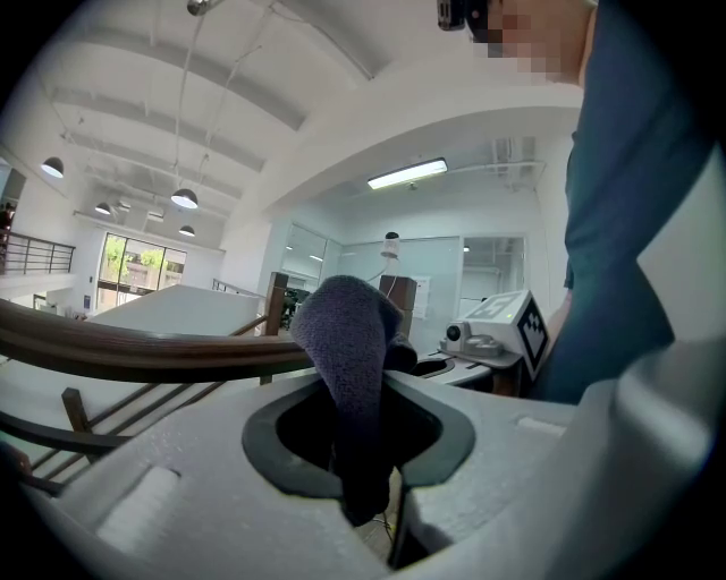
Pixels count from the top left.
> Determine whether the spot at 285,231 or the spot at 252,330 is closer to the camera.
The spot at 252,330
> How far are the spot at 372,225 and the spot at 429,237 from each other?
1.17 m
> Is the spot at 462,209 less than 1.5 m away from where the picture was taken?
No
> I'm trying to tell which is farther from the camera, the spot at 433,280 or the spot at 372,225.
The spot at 372,225
> Camera distance of the spot at 251,155?
2.63 m
> how far the spot at 285,231 from the spot at 251,155
1.99 m
> How much distance separates the camera from the spot at 429,237?
2.56 m
> What is the distance between the spot at 433,280 and the spot at 462,209, measured point to point?
1.22 m
